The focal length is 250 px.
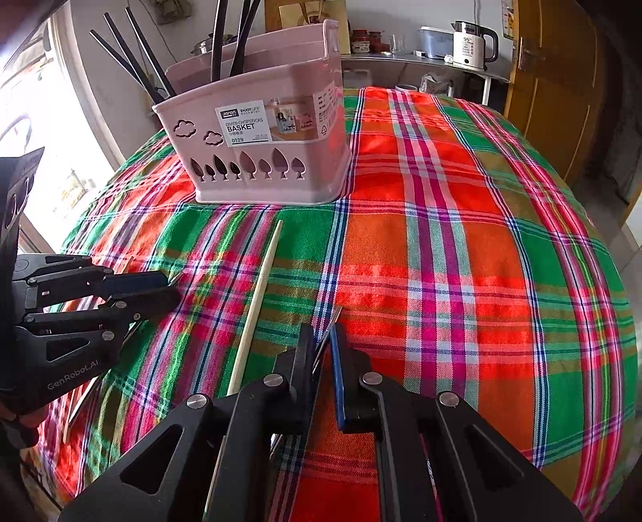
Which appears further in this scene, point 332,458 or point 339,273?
point 339,273

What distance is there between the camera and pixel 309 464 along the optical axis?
0.294ft

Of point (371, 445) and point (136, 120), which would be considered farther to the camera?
point (136, 120)

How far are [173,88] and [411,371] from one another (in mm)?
281

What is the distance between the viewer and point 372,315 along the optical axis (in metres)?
0.130

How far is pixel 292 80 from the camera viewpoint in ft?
0.369

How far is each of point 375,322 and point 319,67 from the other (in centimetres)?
15.2

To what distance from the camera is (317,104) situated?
0.424ft

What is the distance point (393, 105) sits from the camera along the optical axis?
0.321 m

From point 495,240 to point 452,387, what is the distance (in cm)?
10.9

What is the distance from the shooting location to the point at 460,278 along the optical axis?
13.4 cm

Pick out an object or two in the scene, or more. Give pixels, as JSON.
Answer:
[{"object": "white electric kettle", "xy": [472, 43]}]

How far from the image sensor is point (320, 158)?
16.4 cm

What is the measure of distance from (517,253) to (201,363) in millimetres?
221

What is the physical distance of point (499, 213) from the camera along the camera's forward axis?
0.158 meters

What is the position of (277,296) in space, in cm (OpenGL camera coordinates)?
(-2.5, -1.6, -14.6)

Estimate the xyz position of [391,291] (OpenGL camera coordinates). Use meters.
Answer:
(0.041, -0.013, -0.137)

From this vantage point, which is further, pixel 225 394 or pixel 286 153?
pixel 286 153
